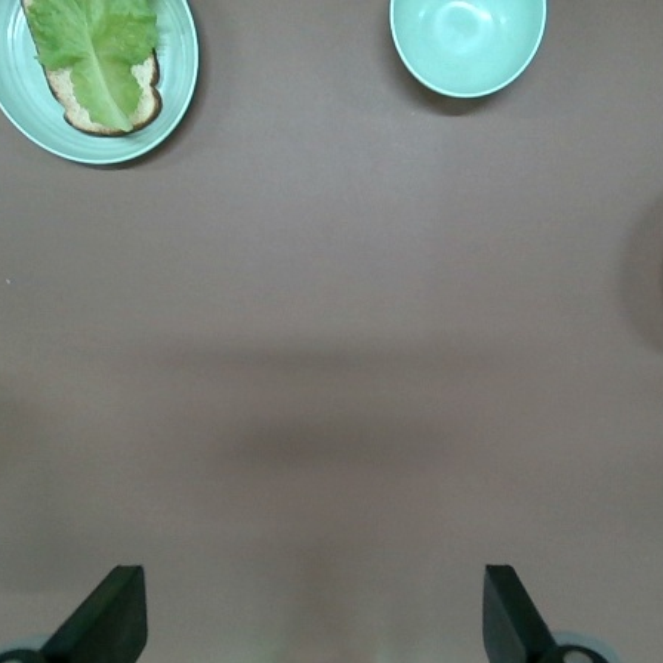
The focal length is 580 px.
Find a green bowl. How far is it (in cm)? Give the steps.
Location: (463, 48)
Endpoints: (397, 48), (537, 48)
Span in the image = 537 - 397 = 140 px
True span ~ 12.4 cm
Distance from the camera = focal length * true span / span in the image = 580 * 12.4 / 140 = 51.4 cm
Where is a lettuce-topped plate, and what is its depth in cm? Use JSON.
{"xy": [14, 74], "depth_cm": 53.1}
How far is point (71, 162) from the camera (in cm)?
56.1
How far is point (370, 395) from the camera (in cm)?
61.9
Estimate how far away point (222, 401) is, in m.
0.62
